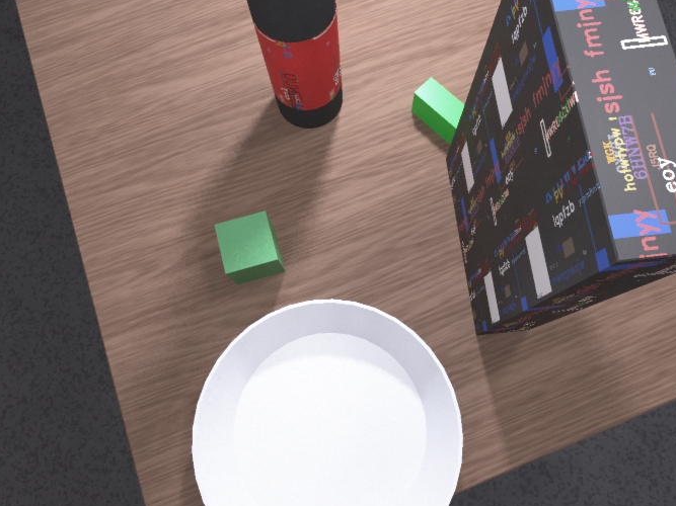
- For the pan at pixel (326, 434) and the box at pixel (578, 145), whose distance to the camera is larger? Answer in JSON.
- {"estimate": "pan"}
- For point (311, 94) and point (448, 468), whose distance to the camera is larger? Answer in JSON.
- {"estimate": "point (311, 94)"}
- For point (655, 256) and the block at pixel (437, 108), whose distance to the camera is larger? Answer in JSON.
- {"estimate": "block at pixel (437, 108)"}
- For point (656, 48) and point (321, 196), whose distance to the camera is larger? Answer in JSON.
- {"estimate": "point (321, 196)"}
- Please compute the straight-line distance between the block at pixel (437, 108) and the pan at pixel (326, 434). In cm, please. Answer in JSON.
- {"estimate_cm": 35.2}
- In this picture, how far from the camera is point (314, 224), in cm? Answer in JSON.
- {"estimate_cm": 56.1}
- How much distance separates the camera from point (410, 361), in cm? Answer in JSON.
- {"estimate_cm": 50.0}
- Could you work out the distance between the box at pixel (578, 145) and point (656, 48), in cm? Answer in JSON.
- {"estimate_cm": 6.4}
